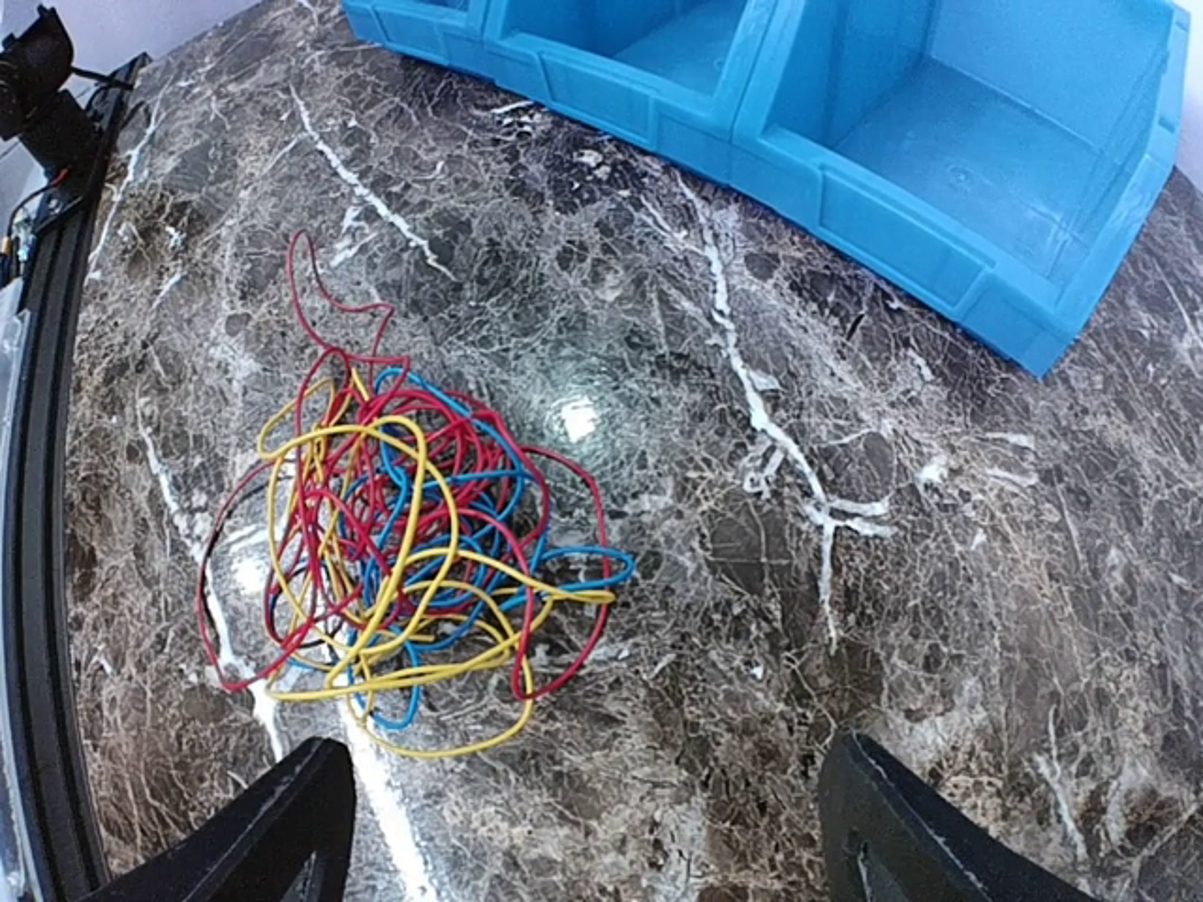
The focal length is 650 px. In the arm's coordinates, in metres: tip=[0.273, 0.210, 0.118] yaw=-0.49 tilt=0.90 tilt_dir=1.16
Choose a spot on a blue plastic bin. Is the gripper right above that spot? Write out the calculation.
Blue plastic bin: at (980, 145)
Spot straight below the gripper: (620, 760)
Error right in the image: about 0.212 m
Error up in the image: about 0.283 m
Image right, in the arm's axes = (cos(yaw), sin(yaw)) = (cos(-0.49), sin(-0.49)) = (0.882, -0.471)
Image up, in the arm's axes = (-sin(yaw), cos(yaw)) = (0.471, 0.882)
Move = error right * image right + error up * image up = 0.212 * (0.882, -0.471) + 0.283 * (0.471, 0.882) = (0.320, 0.150) m
Goal = tip + move = (0.273, 0.210) + (0.320, 0.150) = (0.593, 0.360) m
Length of the move = sqrt(0.320^2 + 0.150^2) = 0.353 m
Lined up (within 0.02 m)? 0.353 >= 0.02, so no
